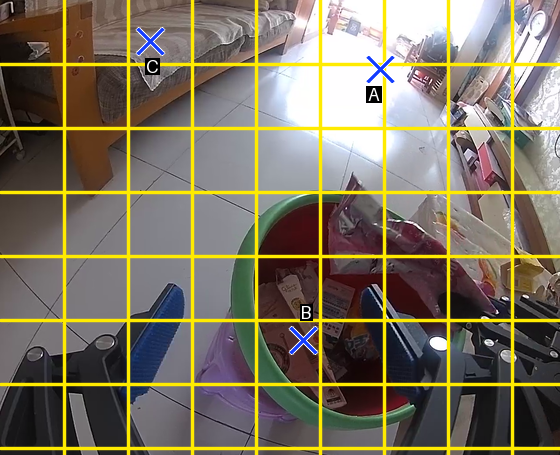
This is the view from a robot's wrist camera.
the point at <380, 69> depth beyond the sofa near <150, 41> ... 1818 mm
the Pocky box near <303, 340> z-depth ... 269 mm
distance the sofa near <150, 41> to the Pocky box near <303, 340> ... 929 mm
